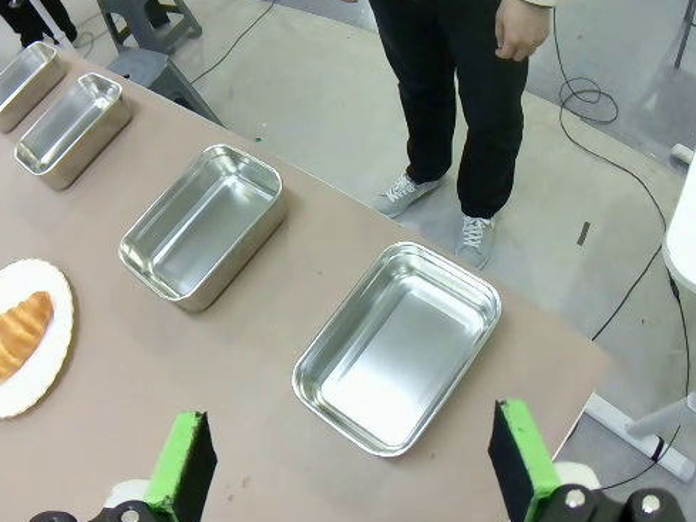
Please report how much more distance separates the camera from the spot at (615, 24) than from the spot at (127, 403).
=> 1.38 metres
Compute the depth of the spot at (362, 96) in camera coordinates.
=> 1.91 metres
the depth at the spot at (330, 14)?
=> 2.18 metres
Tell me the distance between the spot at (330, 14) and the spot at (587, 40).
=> 1.15 metres
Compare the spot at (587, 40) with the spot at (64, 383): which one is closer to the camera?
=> the spot at (64, 383)
